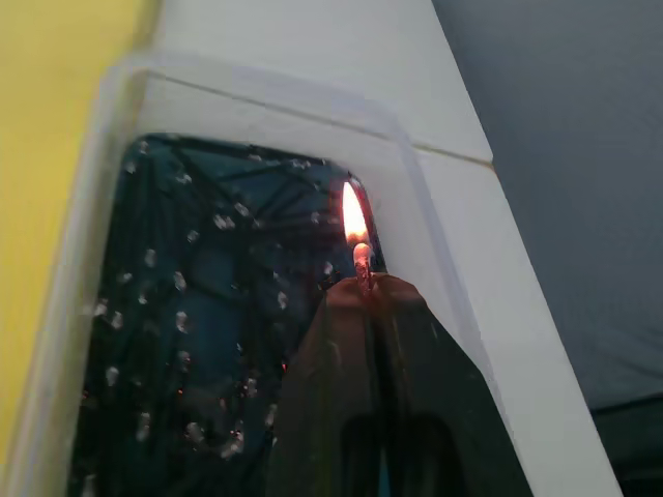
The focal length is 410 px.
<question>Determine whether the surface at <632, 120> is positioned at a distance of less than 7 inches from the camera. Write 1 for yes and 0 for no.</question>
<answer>0</answer>
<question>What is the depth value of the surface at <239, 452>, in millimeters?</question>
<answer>Approximately 135 millimeters</answer>
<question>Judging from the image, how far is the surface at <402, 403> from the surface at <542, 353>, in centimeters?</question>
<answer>Approximately 23.7 centimeters</answer>
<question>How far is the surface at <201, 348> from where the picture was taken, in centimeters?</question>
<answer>Approximately 14.7 centimeters</answer>
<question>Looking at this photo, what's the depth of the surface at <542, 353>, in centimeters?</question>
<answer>Approximately 25.7 centimeters</answer>
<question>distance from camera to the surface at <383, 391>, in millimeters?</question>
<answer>Approximately 66 millimeters</answer>
